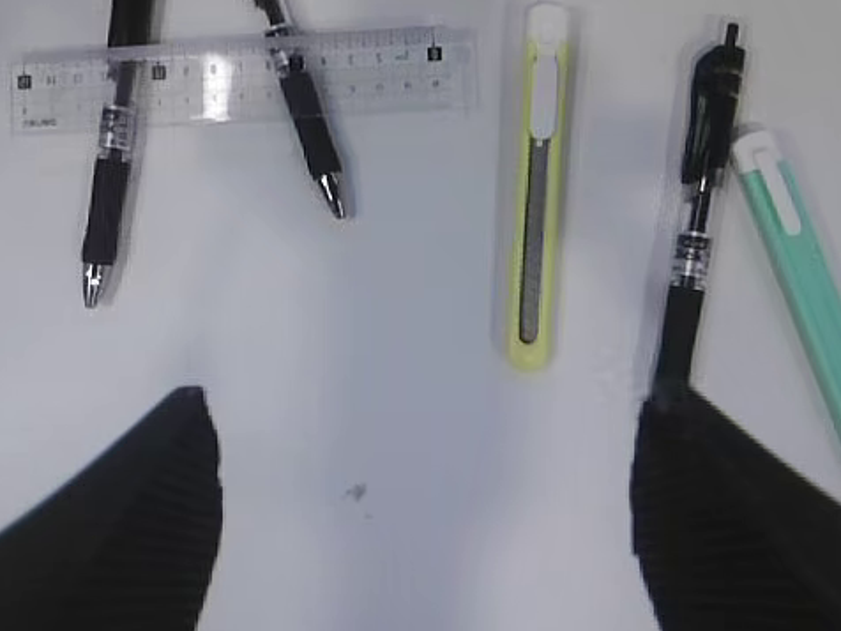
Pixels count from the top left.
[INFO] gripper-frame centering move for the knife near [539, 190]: 4.6 centimeters to the right, 4.0 centimeters down.
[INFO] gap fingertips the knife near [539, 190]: 18.9 centimeters.
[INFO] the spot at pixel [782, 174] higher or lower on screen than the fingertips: Higher.
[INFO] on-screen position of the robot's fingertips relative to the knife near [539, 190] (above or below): Below.
